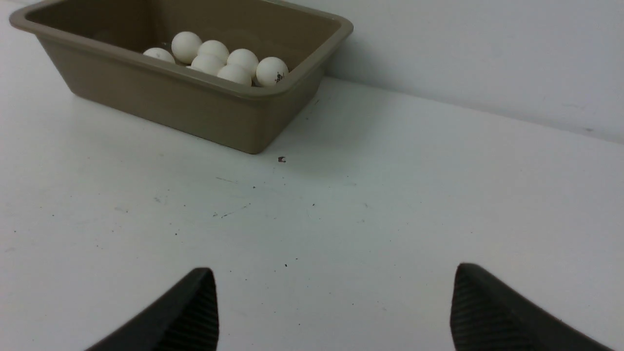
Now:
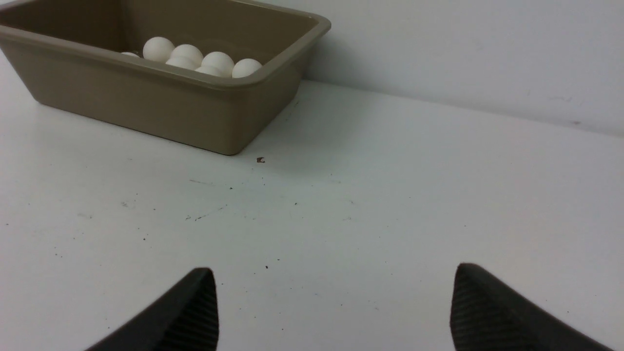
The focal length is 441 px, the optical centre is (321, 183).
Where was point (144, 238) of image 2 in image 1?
[175, 233]
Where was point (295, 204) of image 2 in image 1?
[313, 205]
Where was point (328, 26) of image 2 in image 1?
[351, 29]
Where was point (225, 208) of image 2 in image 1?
[248, 207]
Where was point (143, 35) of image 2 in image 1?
[171, 27]
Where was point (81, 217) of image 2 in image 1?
[118, 211]
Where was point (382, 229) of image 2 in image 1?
[393, 234]
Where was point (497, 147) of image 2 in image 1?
[509, 154]
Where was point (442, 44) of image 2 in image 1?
[462, 48]
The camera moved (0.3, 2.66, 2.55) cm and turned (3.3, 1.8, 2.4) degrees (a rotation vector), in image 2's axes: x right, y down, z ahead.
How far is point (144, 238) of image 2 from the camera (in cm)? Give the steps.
Match in image 1: (175, 233)
Lens distortion: small
Without the rotation = (175, 233) rotated by (-3.3, -1.8, -2.4) degrees = (161, 266)
Disparity in y = 266 - 238 = 28 px
Pixels from centre = 266 - 183 = 83 px
Depth = (focal length * move down - pixels from centre * move ahead) / disparity = (441 * 2.66 - 83 * 2.55) / 28 = (1173.06 - 211.65) / 28 = 961.41 / 28 = 34.3 cm
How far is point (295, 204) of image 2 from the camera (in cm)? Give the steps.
Match in image 1: (313, 205)
Lens distortion: small
Without the rotation = (313, 205) rotated by (-3.3, -1.8, -2.4) degrees = (301, 231)
Disparity in y = 231 - 204 = 27 px
Pixels from centre = 231 - 183 = 48 px
Depth = (focal length * move down - pixels from centre * move ahead) / disparity = (441 * 2.66 - 48 * 2.55) / 27 = (1173.06 - 122.4) / 27 = 1050.66 / 27 = 38.9 cm
